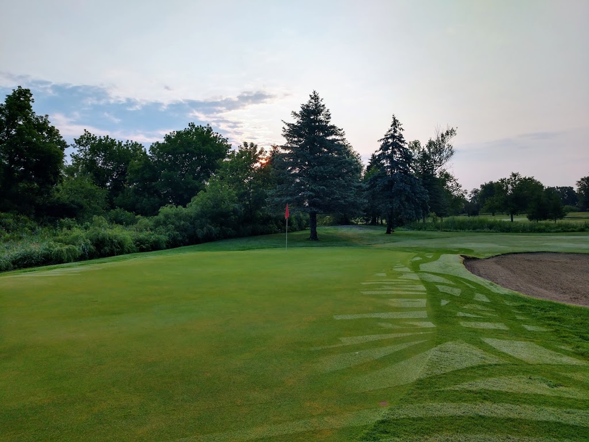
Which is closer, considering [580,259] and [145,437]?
[145,437]

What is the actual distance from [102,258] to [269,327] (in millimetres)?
13900

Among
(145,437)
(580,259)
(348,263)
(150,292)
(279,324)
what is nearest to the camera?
(145,437)

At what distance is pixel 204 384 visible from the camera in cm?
266

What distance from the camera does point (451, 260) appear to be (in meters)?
11.1

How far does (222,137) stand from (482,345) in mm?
54310

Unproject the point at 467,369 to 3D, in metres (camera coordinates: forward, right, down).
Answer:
(3.00, 1.58, 1.36)

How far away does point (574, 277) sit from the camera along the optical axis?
9.60 m

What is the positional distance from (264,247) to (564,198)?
85.6 m

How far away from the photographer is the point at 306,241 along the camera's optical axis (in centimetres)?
2558

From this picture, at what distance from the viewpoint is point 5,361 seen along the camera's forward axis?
313 centimetres

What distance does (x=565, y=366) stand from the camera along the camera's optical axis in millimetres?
3195

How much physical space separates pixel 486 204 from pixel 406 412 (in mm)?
51127

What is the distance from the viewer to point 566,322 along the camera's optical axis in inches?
192

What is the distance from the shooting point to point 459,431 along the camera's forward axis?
6.79ft

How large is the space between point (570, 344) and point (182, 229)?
23.2m

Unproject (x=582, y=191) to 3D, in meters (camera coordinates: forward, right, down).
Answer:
(56.03, 49.34, -4.97)

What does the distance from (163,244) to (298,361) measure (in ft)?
64.1

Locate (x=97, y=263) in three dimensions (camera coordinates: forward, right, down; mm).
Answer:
(12469, -7498, 1609)

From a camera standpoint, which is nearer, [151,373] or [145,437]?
[145,437]

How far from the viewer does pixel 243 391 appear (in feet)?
8.30

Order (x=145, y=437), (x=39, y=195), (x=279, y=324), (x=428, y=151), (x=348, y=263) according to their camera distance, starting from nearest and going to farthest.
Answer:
(x=145, y=437) < (x=279, y=324) < (x=348, y=263) < (x=39, y=195) < (x=428, y=151)

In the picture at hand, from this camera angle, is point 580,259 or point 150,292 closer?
point 150,292
